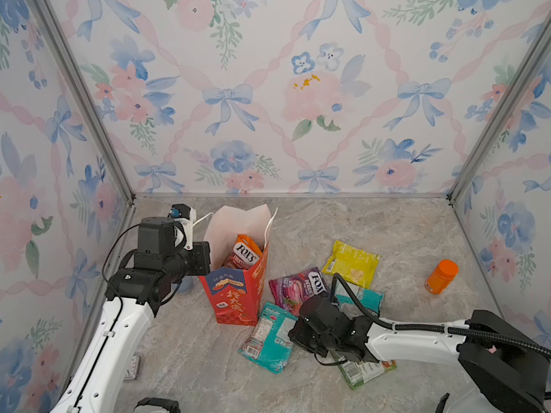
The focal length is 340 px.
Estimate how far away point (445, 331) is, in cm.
50.4
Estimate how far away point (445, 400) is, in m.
0.676
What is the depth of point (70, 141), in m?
0.926
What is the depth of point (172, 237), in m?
0.603
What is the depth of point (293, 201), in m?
1.223
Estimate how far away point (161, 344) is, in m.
0.892
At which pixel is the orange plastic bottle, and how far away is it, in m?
(445, 271), 0.915 m
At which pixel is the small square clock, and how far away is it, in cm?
(131, 373), 81.6 cm
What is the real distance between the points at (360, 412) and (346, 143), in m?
0.776
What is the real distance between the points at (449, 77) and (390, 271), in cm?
57.0
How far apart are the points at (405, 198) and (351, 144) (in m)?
0.300
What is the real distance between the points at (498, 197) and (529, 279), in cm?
26.5
